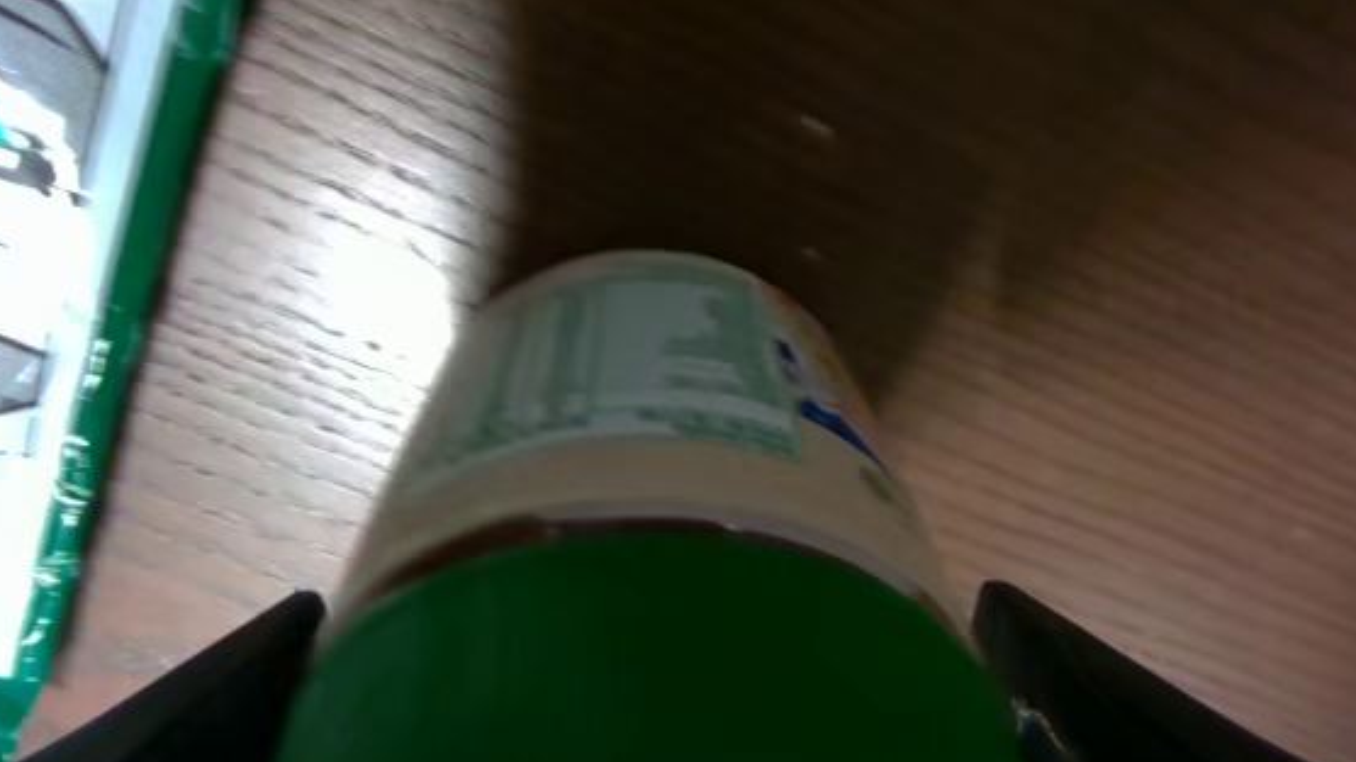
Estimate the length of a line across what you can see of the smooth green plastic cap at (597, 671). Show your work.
Actual size ≈ 5.4 cm
Opposite edges: (315, 671), (979, 671)
Size in the image = 979 - 315 = 664 px
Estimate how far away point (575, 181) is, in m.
0.109
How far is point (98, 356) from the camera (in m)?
0.113
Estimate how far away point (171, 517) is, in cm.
13.8
